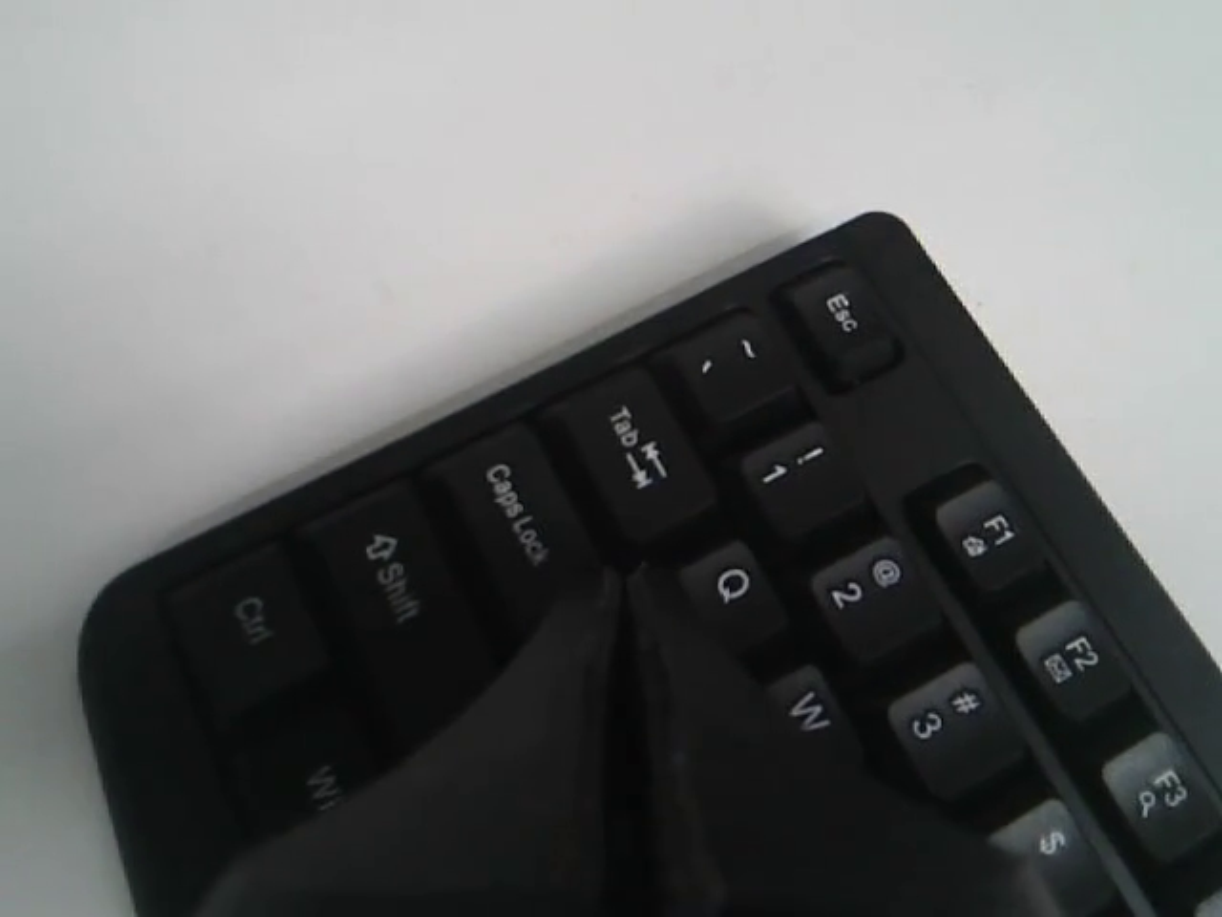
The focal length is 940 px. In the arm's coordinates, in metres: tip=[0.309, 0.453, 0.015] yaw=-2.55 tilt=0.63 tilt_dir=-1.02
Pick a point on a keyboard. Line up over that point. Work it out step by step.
Keyboard: pixel (808, 440)
Going straight down, the gripper lands at: (611, 684)
Gap right in the image ≈ 0.027 m
Gap up in the image ≈ 0.035 m
Image right, in the arm's axes = (cos(yaw), sin(yaw)) = (cos(-2.55), sin(-2.55)) = (-0.830, -0.558)
Image up, in the arm's axes = (-sin(yaw), cos(yaw)) = (0.558, -0.830)
Move = gap right × image right + gap up × image up = 0.027 × (-0.830, -0.558) + 0.035 × (0.558, -0.830) = (-0.003, -0.044) m
Target = tip + move = (0.309, 0.453) + (-0.003, -0.044) = (0.306, 0.409) m
Distance to move = √((-0.003)² + (-0.044)²) = 0.044 m
Lined up to begin with (within 0.02 m)? 0.044 ≥ 0.02, so no
